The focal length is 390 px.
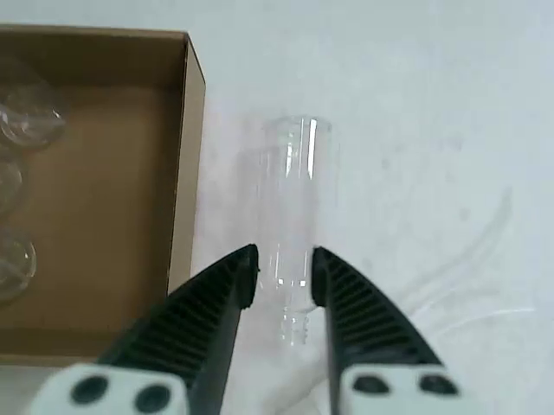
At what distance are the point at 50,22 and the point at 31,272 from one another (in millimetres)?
160

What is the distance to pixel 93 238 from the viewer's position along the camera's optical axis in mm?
218

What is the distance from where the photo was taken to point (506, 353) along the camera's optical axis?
8.19 inches

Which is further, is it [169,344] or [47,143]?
[47,143]

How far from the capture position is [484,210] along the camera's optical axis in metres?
0.224

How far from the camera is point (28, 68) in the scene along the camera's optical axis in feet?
0.713

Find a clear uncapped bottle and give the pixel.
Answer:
[294,199]

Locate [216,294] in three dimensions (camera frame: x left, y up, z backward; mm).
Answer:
(18, -22, -101)

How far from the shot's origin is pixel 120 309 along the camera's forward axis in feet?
0.694

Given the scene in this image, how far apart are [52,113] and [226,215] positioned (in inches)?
4.78

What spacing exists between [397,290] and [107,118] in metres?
0.193

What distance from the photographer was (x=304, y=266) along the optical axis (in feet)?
0.713

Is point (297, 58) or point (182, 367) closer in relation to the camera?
point (182, 367)

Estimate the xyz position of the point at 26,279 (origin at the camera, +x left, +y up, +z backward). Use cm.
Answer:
(14.2, -3.9, -21.4)

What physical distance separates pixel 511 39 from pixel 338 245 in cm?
17.3

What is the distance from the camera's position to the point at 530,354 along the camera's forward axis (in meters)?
0.208

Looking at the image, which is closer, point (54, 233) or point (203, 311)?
point (203, 311)

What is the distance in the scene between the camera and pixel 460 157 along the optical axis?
231 millimetres
